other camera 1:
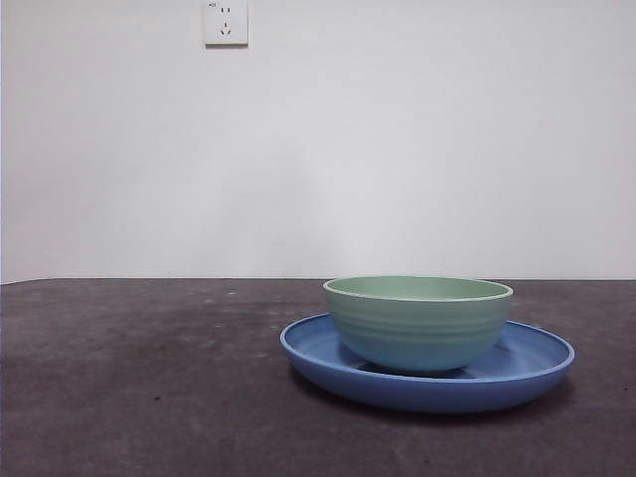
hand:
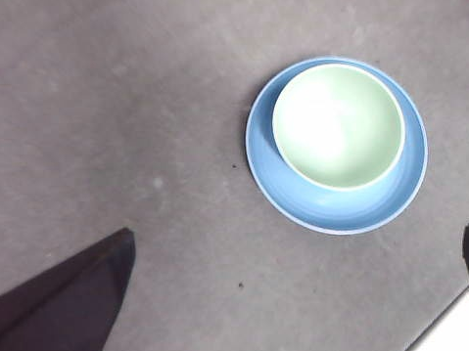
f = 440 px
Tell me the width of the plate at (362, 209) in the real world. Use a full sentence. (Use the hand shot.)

The span of the plate at (362, 209) from edge to edge is 19.9 centimeters.

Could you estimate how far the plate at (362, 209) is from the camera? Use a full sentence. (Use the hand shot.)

The plate at (362, 209) sits 47.4 centimeters from the camera.

